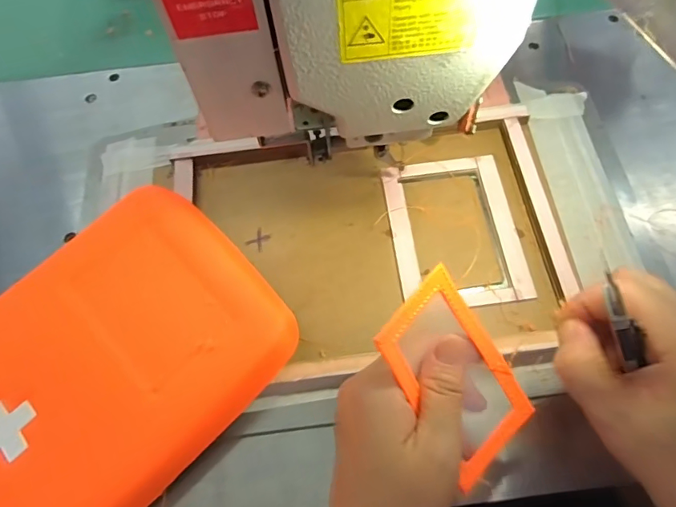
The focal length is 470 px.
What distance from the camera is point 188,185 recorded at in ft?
1.25

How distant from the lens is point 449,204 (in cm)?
36.3

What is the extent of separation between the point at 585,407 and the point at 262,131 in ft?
0.72

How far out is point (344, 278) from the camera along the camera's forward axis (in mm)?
345

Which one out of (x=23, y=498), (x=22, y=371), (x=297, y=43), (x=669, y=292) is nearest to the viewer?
(x=297, y=43)

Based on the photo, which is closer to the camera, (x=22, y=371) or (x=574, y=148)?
(x=22, y=371)

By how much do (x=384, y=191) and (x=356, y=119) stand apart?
13.0 cm

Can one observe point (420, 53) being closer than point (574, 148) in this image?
Yes

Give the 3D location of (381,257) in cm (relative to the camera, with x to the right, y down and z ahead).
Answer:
(3.3, 0.3, 35.0)

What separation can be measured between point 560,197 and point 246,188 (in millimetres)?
250

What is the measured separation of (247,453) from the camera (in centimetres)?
30.5

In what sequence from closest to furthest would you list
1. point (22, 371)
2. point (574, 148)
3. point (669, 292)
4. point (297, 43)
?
point (297, 43), point (669, 292), point (22, 371), point (574, 148)

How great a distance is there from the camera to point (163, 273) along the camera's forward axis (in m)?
0.33

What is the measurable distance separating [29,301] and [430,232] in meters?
0.29

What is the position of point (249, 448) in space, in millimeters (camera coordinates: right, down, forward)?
(-57, 127, 306)

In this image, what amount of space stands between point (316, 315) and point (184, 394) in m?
0.10

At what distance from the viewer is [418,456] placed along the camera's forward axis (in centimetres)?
21.2

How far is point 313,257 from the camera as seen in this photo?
355 millimetres

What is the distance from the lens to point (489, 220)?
35.6 cm

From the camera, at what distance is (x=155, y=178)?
0.39m

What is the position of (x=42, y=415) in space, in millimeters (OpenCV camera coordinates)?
(-187, 103, 300)

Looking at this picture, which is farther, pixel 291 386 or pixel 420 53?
pixel 291 386

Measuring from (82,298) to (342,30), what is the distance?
25.4 centimetres
